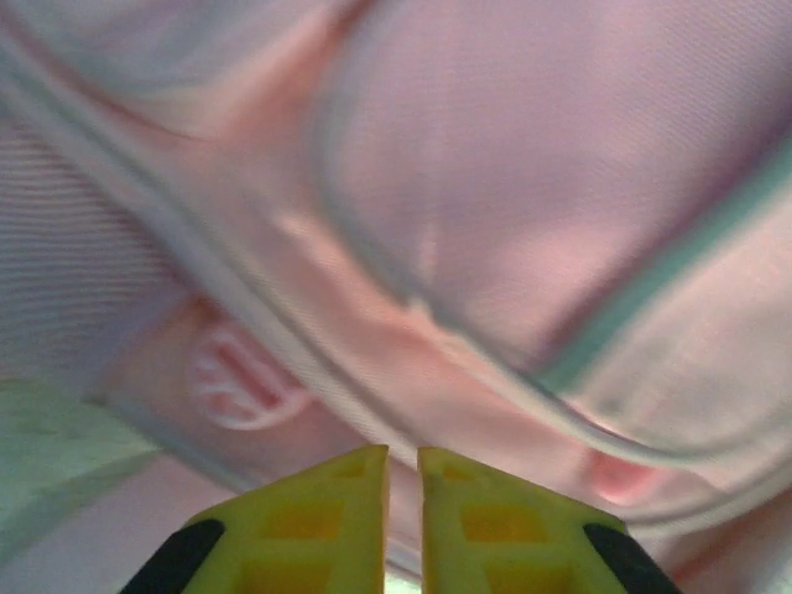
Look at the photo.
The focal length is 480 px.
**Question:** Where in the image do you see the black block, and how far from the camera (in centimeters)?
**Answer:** The camera can't see the black block from here.

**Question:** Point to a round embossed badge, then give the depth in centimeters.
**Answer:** (x=241, y=378), 13.8 cm

